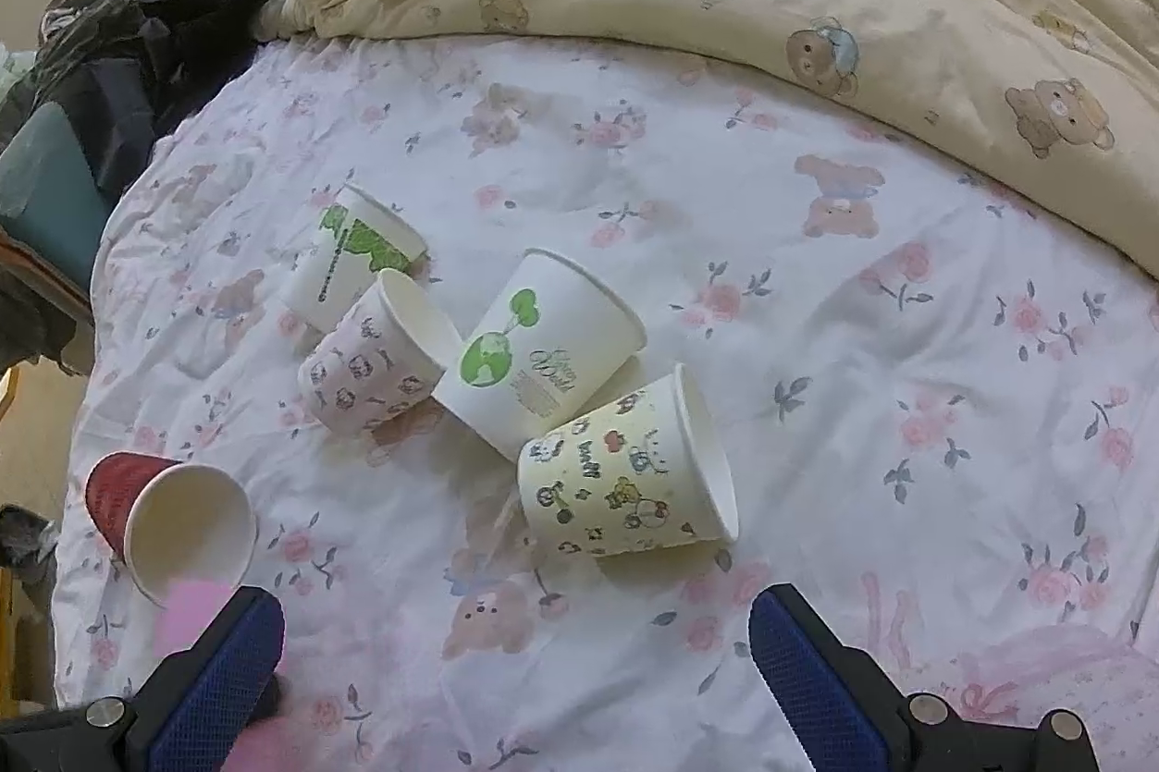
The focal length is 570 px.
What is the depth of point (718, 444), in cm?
23.3
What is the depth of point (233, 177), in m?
0.509
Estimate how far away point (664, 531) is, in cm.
19.4
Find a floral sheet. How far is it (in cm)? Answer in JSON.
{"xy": [992, 450], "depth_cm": 17.7}
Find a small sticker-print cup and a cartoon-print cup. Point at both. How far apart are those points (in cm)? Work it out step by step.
Small sticker-print cup: at (387, 354), depth ≈ 26.0 cm
Cartoon-print cup: at (638, 475), depth ≈ 18.9 cm
Offset across the image ≈ 11.3 cm
Depth offset = 26.0 - 18.9 = 7.1 cm
Straight-line distance = sqrt(offset across the image^2 + depth offset^2) = sqrt(11.3^2 + 7.1^2) = 13.3 cm
